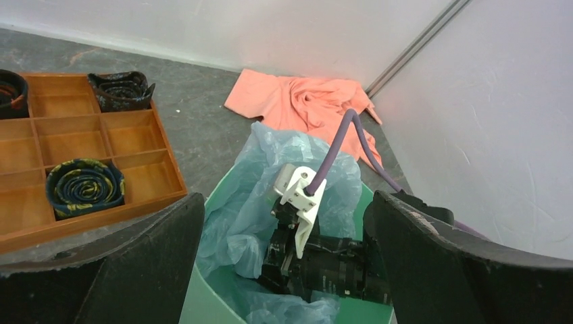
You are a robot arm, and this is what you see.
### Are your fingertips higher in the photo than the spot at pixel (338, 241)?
Yes.

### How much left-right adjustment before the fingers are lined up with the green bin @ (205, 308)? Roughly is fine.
65 mm left, approximately.

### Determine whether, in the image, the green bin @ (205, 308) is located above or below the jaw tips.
In the image, the green bin @ (205, 308) is below the jaw tips.

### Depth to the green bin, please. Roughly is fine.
About 229 mm from the camera.

